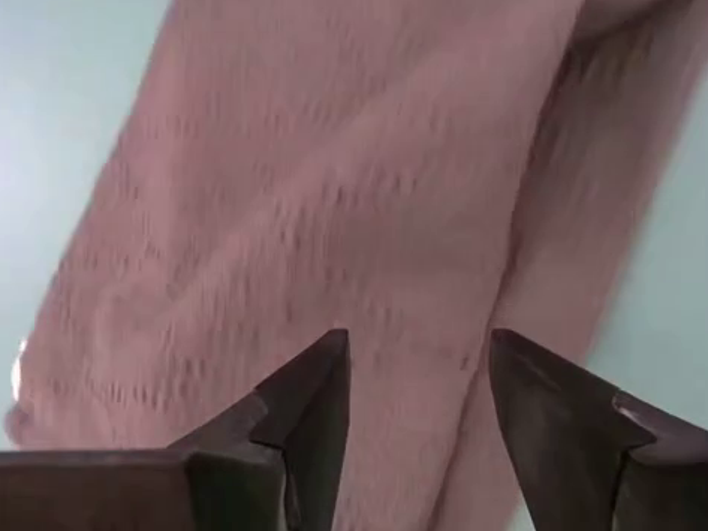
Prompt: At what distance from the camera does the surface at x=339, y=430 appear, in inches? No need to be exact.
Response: Around 4 in.

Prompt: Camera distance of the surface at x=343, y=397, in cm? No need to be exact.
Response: Roughly 9 cm.

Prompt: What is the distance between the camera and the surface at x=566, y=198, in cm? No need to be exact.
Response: Close to 16 cm.

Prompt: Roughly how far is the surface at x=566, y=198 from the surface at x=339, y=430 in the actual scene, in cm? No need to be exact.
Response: approx 12 cm

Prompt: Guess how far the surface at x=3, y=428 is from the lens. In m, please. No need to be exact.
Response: Approximately 0.27 m.

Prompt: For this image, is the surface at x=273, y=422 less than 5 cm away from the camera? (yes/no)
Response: No

